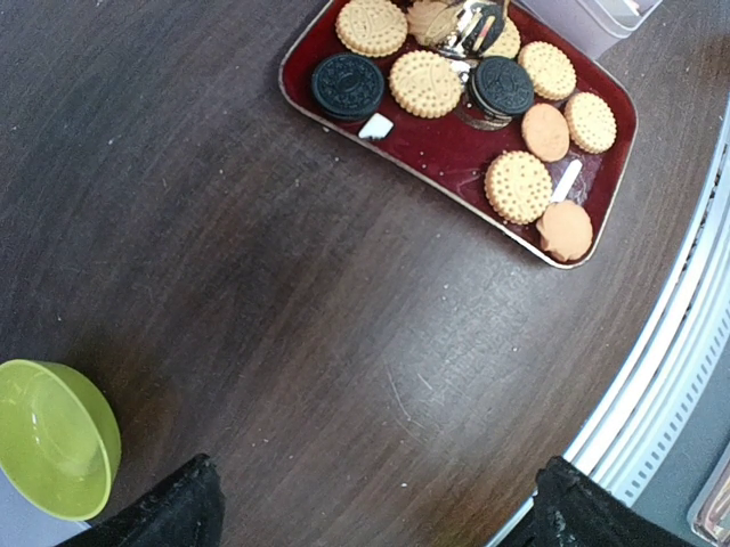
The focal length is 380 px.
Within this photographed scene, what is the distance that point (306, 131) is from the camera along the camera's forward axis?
22.7 centimetres

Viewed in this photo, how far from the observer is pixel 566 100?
0.804ft

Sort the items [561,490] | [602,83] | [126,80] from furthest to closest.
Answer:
[602,83], [126,80], [561,490]

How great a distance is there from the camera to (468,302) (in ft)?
0.81

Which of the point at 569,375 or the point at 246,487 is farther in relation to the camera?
the point at 569,375

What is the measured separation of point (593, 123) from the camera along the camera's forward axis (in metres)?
0.24

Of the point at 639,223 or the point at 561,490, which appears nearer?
the point at 561,490

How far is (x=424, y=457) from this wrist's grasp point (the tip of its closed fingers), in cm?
17.2

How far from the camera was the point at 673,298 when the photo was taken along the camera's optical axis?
271mm

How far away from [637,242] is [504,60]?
6.97 inches

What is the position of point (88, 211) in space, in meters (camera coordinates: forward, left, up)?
(0.210, 0.197, 0.051)

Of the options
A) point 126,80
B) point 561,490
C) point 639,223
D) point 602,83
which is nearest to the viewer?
point 561,490

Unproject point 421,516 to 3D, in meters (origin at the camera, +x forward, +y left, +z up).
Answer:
(0.250, -0.035, -0.173)

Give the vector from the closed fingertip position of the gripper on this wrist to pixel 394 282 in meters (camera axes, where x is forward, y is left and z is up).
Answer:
(0.146, -0.011, 0.055)

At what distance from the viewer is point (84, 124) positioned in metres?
0.21

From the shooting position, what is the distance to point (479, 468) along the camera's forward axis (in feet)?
0.83

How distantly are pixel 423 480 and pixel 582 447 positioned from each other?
0.14 metres

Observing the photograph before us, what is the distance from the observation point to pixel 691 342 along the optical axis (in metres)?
0.28

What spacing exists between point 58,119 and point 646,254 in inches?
18.81

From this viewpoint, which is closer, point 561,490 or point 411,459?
point 561,490

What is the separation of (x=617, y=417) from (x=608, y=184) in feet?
0.63

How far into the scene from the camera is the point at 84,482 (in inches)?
7.64

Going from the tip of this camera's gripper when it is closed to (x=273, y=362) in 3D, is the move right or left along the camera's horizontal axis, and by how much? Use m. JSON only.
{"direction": "left", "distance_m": 0.065}

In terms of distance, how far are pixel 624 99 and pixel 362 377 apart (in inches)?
11.45

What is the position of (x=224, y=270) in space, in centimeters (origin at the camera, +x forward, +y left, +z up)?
(22.5, 9.3, 0.9)

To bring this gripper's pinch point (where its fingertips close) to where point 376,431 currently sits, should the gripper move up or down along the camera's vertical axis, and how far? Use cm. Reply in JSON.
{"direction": "down", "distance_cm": 4.4}

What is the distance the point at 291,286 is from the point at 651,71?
377 mm
